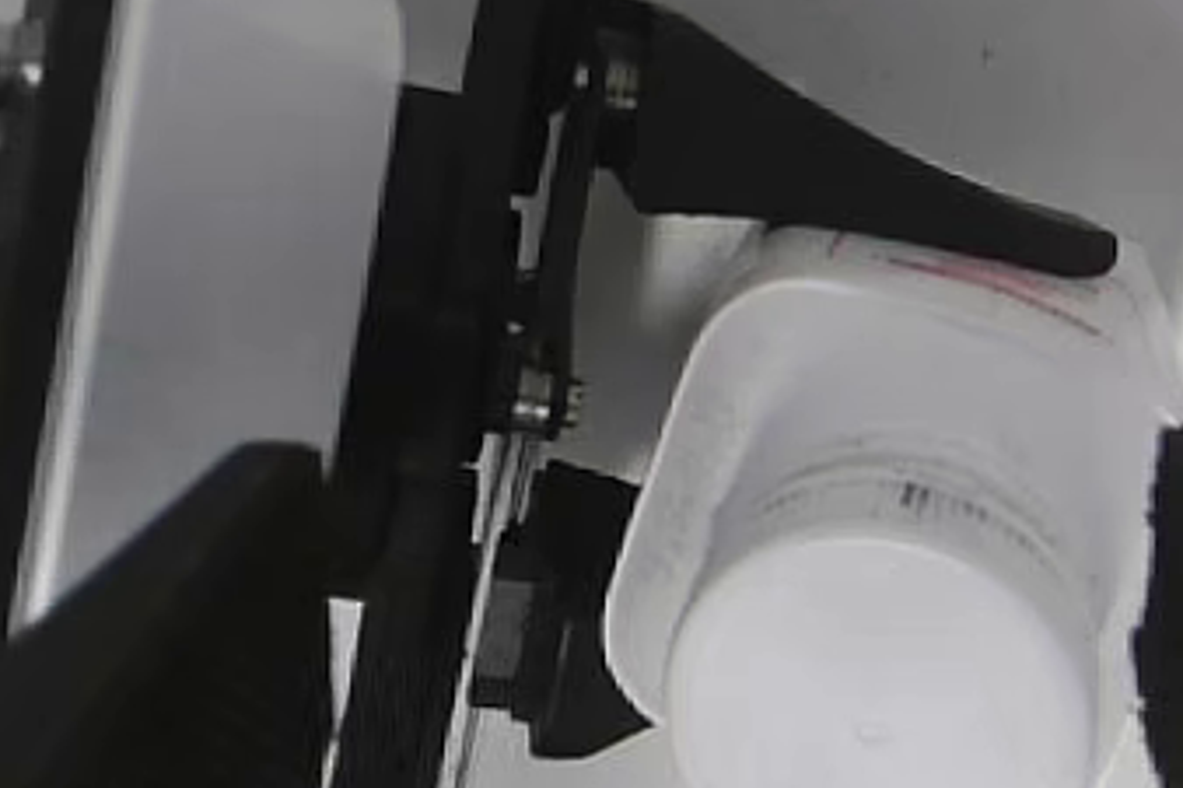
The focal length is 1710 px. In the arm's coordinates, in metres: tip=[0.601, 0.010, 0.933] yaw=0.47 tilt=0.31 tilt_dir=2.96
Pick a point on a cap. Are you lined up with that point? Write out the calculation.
Cap: at (883, 712)
Going straight down, the gripper lands at: (869, 317)
Gap right in the picture ≈ 0.007 m
Gap up in the picture ≈ -0.026 m
Picture right, in the arm's axes = (cos(yaw), sin(yaw)) = (cos(0.47), sin(0.47)) = (0.892, 0.453)
Picture up, in the arm's axes = (-sin(yaw), cos(yaw)) = (-0.453, 0.892)
Move = gap right · picture right + gap up · picture up = 0.007 · (0.892, 0.453) + (-0.026) · (-0.453, 0.892) = (0.018, -0.020) m
Goal = tip + move = (0.601, 0.010) + (0.018, -0.020) = (0.619, -0.010) m
Length of the move = √(0.018² + (-0.020)²) = 0.027 m
Lined up (within 0.02 m)? 0.027 ≥ 0.02, so no
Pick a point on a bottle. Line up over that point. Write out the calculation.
Bottle: at (943, 390)
Going straight down, the gripper lands at: (869, 317)
Gap right in the picture ≈ 0.008 m
Gap up in the picture ≈ -0.005 m
Picture right, in the arm's axes = (cos(yaw), sin(yaw)) = (cos(0.47), sin(0.47)) = (0.892, 0.453)
Picture up, in the arm's axes = (-sin(yaw), cos(yaw)) = (-0.453, 0.892)
Move = gap right · picture right + gap up · picture up = 0.008 · (0.892, 0.453) + (-0.005) · (-0.453, 0.892) = (0.009, -0.001) m
Goal = tip + move = (0.601, 0.010) + (0.009, -0.001) = (0.610, 0.009) m
Length of the move = √(0.009² + (-0.001)²) = 0.009 m
Lined up before moving (within 0.02 m)? 0.009 < 0.02, so yes
